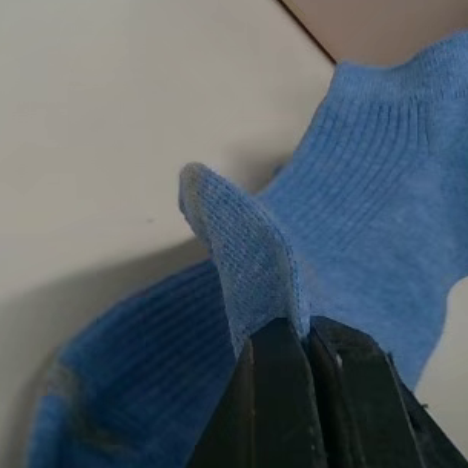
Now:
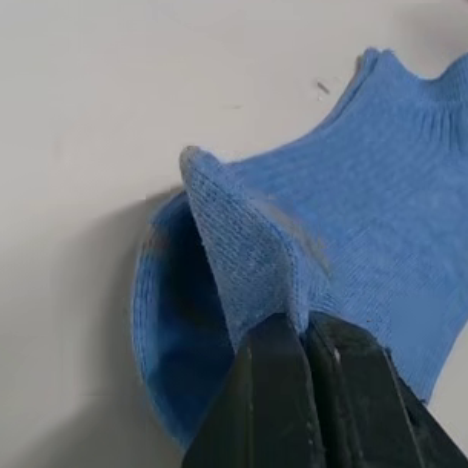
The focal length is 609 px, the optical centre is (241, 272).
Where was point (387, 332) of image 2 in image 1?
hidden
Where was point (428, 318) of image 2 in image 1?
hidden
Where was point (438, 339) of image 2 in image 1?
hidden
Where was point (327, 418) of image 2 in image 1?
on the gripper
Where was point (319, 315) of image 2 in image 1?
on the gripper
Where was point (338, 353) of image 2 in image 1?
on the gripper
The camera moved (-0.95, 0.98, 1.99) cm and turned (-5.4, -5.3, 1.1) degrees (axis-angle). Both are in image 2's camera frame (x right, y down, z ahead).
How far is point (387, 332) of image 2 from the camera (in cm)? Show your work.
Match in image 1: hidden, so can't triangulate
Depth by eye ≈ 16.7 cm
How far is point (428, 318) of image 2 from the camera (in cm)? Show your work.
Match in image 1: hidden, so can't triangulate
Depth by eye ≈ 18.1 cm
